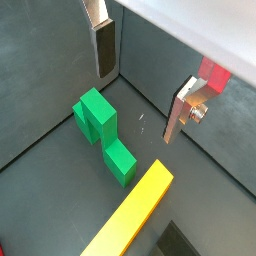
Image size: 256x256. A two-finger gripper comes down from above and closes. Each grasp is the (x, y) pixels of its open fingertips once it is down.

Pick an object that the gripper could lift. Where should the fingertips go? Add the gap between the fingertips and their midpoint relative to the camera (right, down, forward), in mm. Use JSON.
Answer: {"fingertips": [[85, 138], [113, 105]], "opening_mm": 72, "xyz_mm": [-45, -11, 280]}

